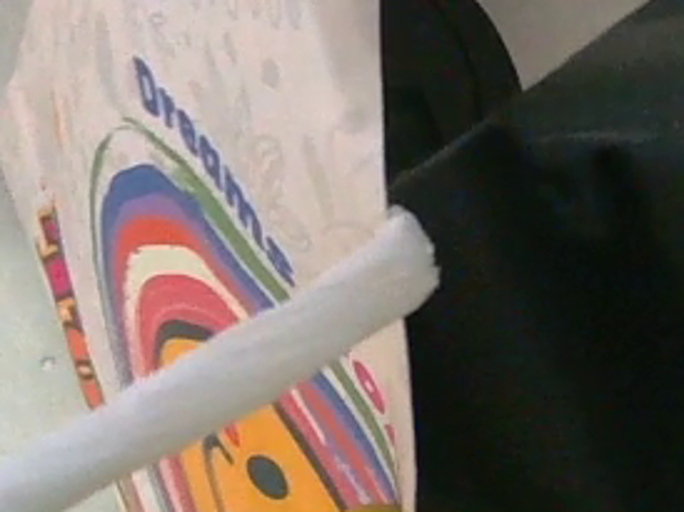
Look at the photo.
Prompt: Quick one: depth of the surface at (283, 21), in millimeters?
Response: 83 millimeters

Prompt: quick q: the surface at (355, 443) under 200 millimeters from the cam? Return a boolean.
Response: true

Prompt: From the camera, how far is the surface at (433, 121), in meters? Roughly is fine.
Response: 0.21 meters

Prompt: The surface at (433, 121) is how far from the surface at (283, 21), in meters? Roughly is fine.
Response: 0.13 meters

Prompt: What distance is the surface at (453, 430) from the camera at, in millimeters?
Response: 83 millimeters

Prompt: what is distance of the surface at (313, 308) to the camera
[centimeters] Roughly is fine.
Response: 7 centimeters

